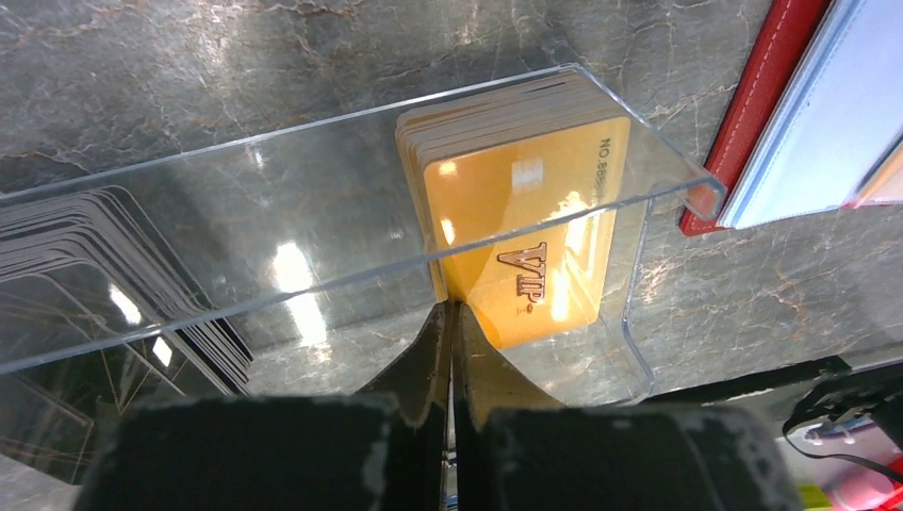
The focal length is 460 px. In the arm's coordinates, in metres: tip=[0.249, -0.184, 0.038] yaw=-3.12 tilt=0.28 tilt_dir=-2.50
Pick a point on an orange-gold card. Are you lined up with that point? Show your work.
Orange-gold card: at (528, 281)
Going straight down, the gripper lands at: (434, 254)
Gap right in the picture ≈ 0.023 m
Gap up in the picture ≈ 0.012 m, ignoring height (the point only appears below the landing spot because of the viewpoint)
Picture right, in the arm's axes = (cos(yaw), sin(yaw)) = (cos(-3.12), sin(-3.12)) = (-1.000, -0.022)
Picture up, in the arm's axes = (-sin(yaw), cos(yaw)) = (0.022, -1.000)
Move = gap right * picture right + gap up * picture up = 0.023 * (-1.000, -0.022) + 0.012 * (0.022, -1.000) = (-0.023, -0.013) m
Target = tip + move = (0.249, -0.184) + (-0.023, -0.013) = (0.226, -0.197) m
Length of the move = sqrt((-0.023)^2 + (-0.013)^2) = 0.026 m
Lined up (within 0.02 m)? 0.026 >= 0.02, so no
